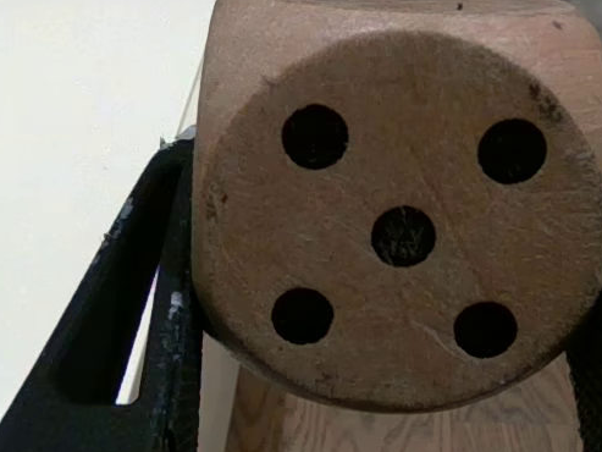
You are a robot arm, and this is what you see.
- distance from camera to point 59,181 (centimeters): 48.2
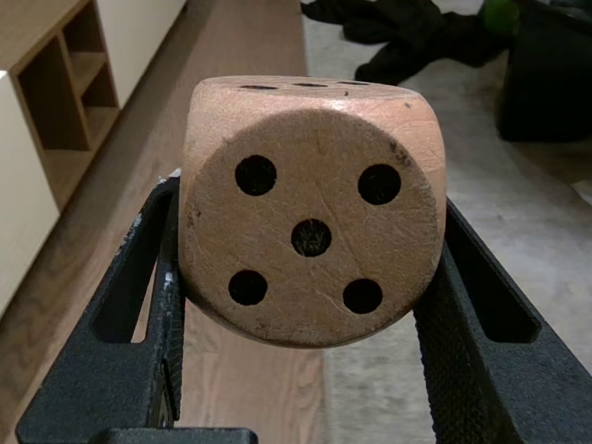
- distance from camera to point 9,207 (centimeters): 72.6
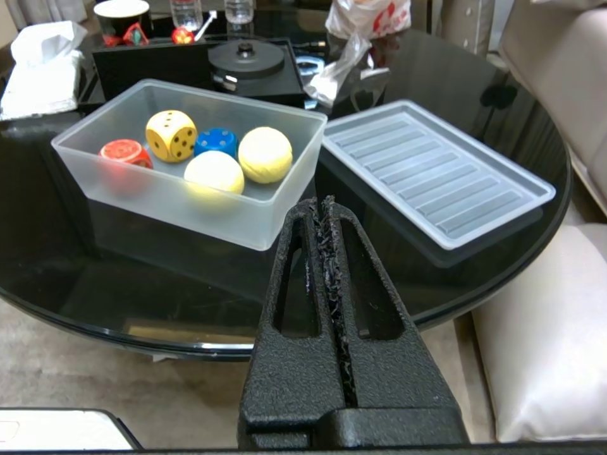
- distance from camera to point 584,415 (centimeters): 64.4
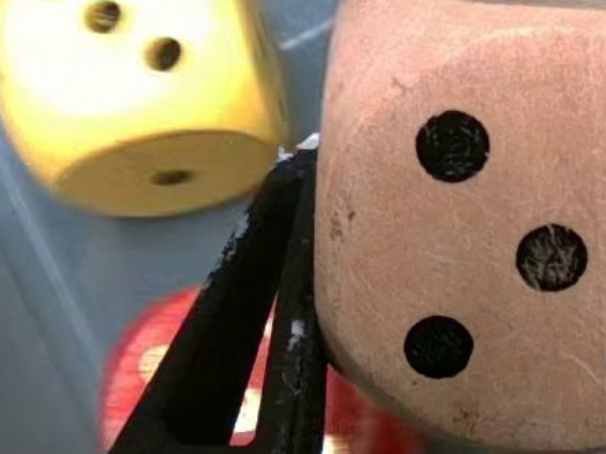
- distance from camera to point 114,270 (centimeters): 22.0
